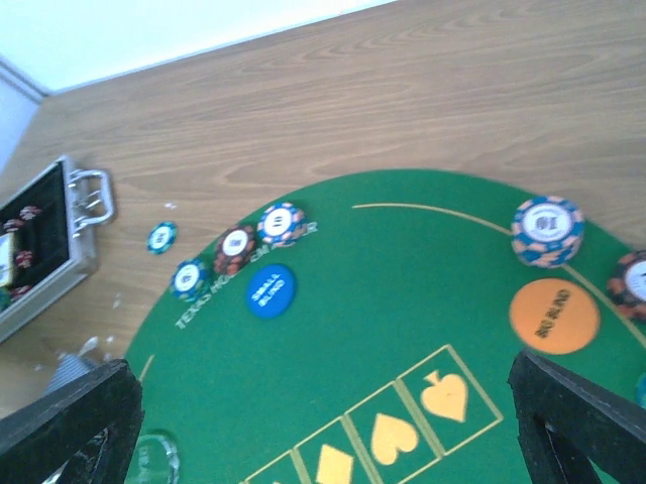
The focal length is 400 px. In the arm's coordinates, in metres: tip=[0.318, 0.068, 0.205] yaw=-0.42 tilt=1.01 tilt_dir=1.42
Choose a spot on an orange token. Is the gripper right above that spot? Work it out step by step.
Orange token: pixel (552, 313)
Going straight down, the gripper lands at: (445, 424)
Error right in the picture: about 0.077 m
Error up in the picture: about 0.062 m
Picture right, in the arm's axes = (cos(yaw), sin(yaw)) = (cos(-0.42), sin(-0.42)) = (0.913, -0.408)
Picture up, in the arm's axes = (-sin(yaw), cos(yaw)) = (0.408, 0.913)
Move = error right * picture right + error up * picture up = 0.077 * (0.913, -0.408) + 0.062 * (0.408, 0.913) = (0.096, 0.025) m
Target = tip + move = (0.318, 0.068) + (0.096, 0.025) = (0.414, 0.093) m
Distance to move = sqrt(0.096^2 + 0.025^2) = 0.099 m
Lined up (within 0.02 m)? 0.099 >= 0.02, so no
